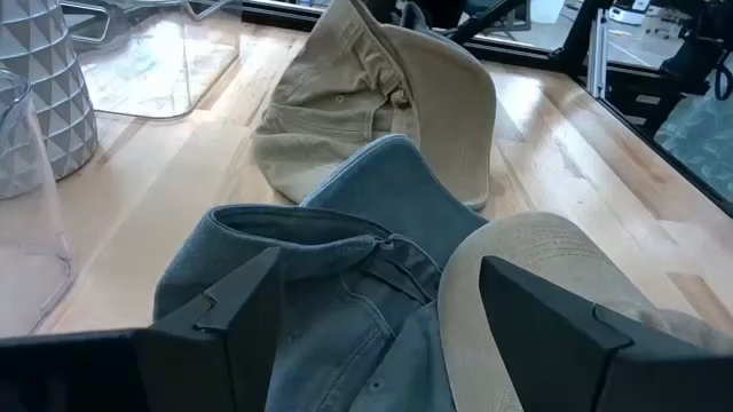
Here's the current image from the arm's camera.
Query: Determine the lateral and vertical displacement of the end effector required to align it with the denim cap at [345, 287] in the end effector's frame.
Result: left 24 millimeters and down 64 millimeters
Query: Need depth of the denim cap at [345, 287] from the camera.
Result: 220 millimeters
